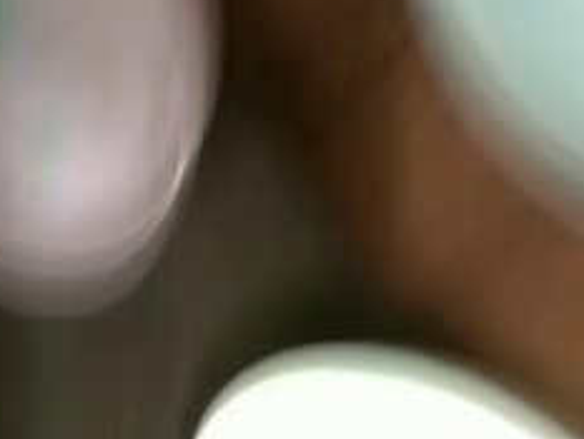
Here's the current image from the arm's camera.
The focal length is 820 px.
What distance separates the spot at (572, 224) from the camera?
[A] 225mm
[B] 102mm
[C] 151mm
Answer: A
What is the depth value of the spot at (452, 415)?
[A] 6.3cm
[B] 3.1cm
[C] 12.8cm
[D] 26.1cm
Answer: D
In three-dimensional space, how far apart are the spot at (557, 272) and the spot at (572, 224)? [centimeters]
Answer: 1.6cm
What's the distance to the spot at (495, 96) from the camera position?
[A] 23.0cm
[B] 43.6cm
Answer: A
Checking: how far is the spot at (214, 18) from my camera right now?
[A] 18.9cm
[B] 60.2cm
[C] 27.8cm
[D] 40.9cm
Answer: C
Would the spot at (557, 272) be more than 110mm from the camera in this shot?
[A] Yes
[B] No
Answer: A
